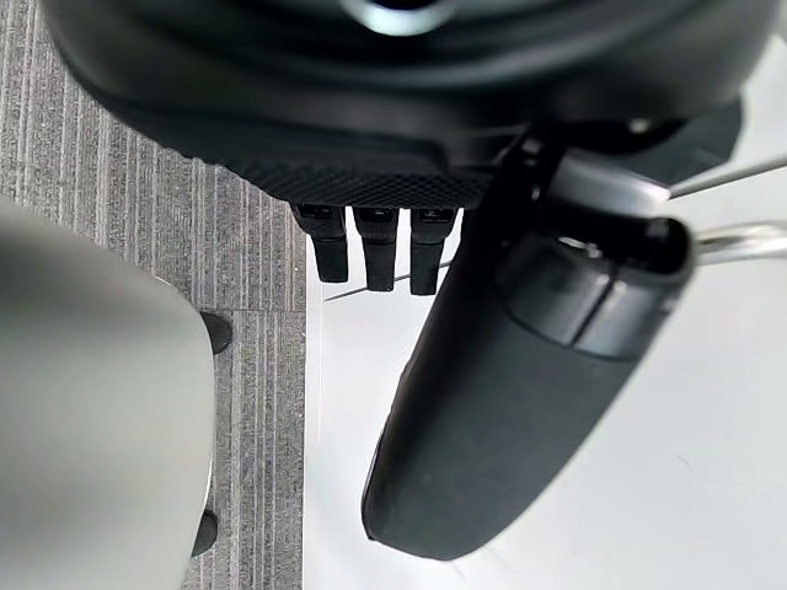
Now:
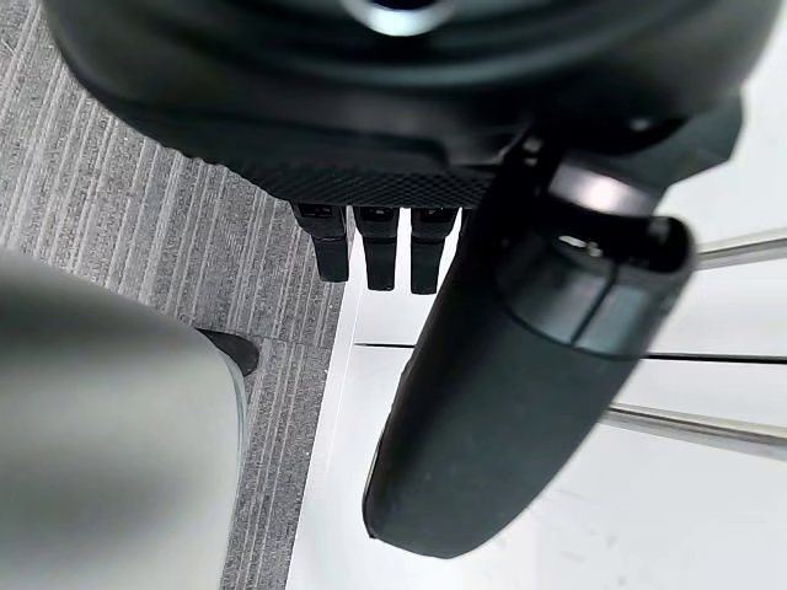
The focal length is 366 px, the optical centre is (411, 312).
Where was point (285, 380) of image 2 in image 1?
[264, 349]
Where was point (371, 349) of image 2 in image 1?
[340, 300]
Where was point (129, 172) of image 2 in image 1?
[55, 160]
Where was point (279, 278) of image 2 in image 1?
[236, 247]
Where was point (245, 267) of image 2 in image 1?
[198, 241]
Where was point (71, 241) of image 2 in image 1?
hidden
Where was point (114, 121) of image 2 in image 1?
[28, 107]
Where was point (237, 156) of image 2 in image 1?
on the gripper
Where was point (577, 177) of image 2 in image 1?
moved
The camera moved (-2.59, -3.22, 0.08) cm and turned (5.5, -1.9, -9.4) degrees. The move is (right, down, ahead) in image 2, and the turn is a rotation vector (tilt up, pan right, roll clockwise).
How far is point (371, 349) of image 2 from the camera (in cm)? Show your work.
Match in image 1: (340, 300)
Lens distortion: small
With the camera's turn undone = (340, 300) rotated by (-5.5, 1.9, 9.4) degrees = (352, 325)
Shift in y = 325 - 349 = -24 px
Pixels from centre = 325 - 312 = 13 px
Depth = (focal length * move down - pixels from centre * move ahead) / shift = (366 * (-3.22) - 13 * 0.08) / (-24) = (-1178.52 - 1.04) / (-24) = -1179.56 / (-24) = 49.1 cm
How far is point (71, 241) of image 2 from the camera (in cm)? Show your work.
Match in image 1: hidden, so can't triangulate
Depth by eye ~ 49.1 cm
